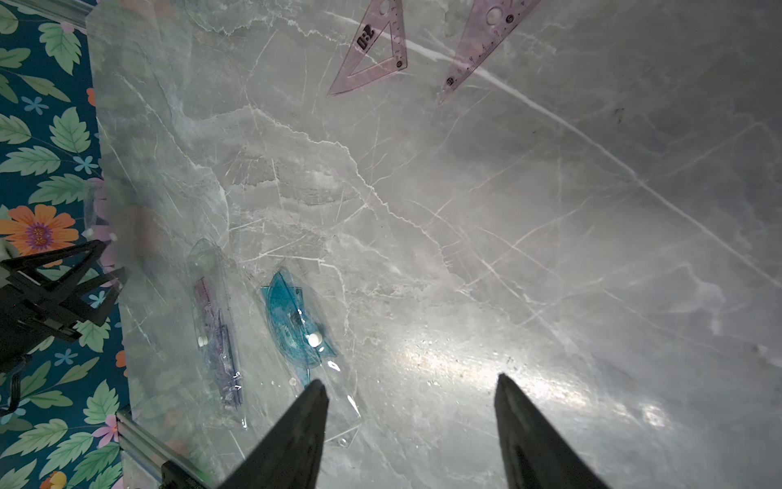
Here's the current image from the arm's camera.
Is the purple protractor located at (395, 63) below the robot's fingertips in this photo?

No.

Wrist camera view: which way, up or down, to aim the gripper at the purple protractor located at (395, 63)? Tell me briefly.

Looks like up.

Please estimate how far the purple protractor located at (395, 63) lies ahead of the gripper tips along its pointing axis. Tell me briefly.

Approx. 188 millimeters.

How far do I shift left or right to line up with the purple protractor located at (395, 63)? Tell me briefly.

Roughly 9 millimeters left for the purple protractor located at (395, 63).

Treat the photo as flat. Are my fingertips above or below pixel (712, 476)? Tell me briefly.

The fingertips appear above pixel (712, 476) in the photo.

